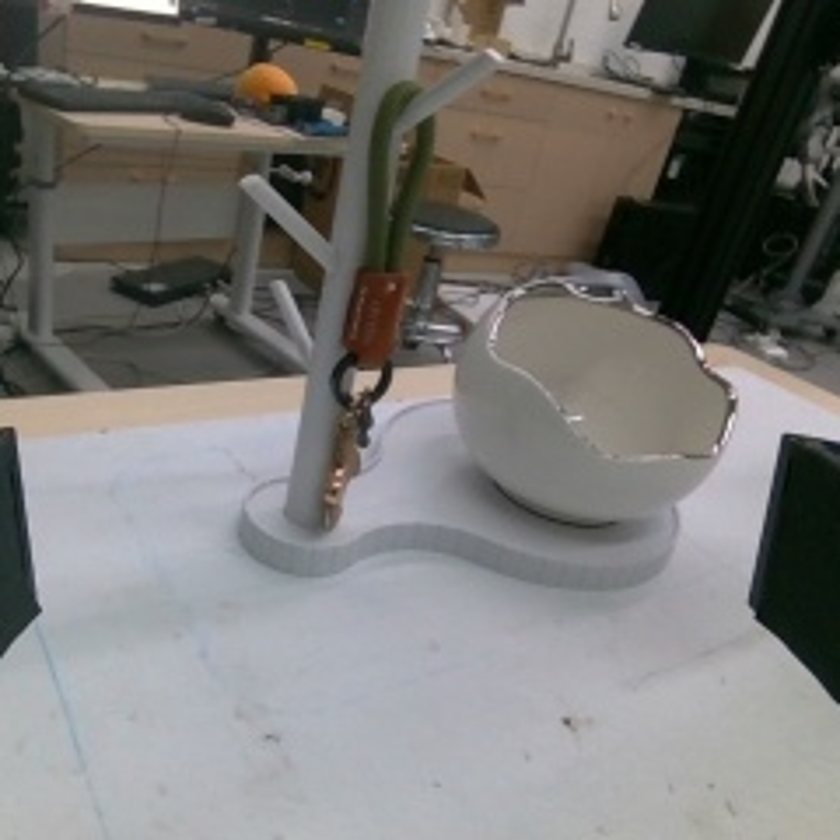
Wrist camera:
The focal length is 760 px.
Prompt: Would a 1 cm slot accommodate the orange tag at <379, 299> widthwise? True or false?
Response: False.

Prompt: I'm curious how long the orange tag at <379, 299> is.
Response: Roughly 3.8 cm.

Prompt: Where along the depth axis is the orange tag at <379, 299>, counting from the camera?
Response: Roughly 28.5 cm.

